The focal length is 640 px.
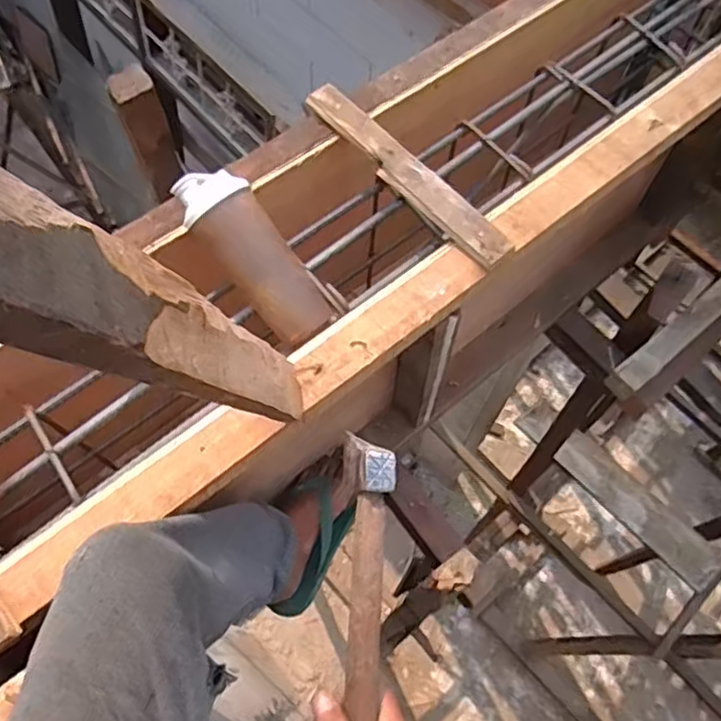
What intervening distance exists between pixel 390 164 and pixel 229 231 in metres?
0.211

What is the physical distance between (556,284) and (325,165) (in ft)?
1.653

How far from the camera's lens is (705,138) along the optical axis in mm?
1010

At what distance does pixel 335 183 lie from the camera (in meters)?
0.880

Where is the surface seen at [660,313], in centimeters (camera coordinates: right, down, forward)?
(48.1, -7.5, 103.3)

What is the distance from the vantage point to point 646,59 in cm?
127.1

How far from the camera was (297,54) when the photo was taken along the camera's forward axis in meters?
2.251

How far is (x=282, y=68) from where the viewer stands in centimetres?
233.3

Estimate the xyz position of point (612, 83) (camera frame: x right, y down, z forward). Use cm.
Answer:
(50.8, -55.7, 129.9)

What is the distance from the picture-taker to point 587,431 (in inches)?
87.67

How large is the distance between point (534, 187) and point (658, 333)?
0.405 meters

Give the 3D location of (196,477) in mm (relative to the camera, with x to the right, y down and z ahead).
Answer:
(-158, 113, 621)

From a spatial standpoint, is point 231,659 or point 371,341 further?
point 231,659

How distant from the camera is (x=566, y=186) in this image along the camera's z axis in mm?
784

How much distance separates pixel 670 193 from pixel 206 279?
81.5 centimetres

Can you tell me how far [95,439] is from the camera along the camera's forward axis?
869mm

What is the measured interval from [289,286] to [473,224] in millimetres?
221

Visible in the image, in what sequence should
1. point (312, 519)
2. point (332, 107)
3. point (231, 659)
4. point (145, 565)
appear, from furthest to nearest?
point (231, 659), point (312, 519), point (332, 107), point (145, 565)

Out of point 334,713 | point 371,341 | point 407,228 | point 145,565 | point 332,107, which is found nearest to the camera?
point 334,713

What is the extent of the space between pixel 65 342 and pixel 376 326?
1.474 feet

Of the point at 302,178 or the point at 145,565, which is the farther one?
the point at 302,178

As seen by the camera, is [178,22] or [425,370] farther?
[178,22]

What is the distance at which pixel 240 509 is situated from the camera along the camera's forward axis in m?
0.754
